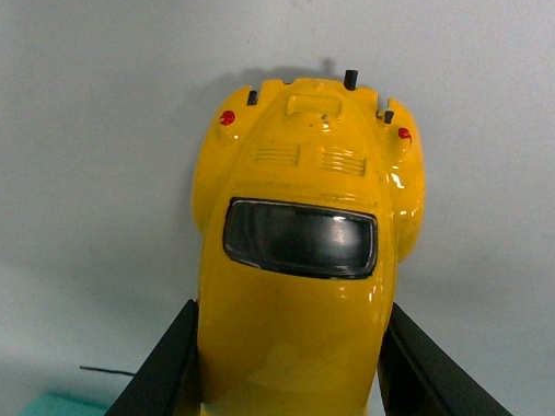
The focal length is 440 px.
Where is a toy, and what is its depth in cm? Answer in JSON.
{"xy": [308, 188], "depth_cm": 7.2}
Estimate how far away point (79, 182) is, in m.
0.12
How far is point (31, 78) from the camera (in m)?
0.11
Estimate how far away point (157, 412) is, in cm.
6.5
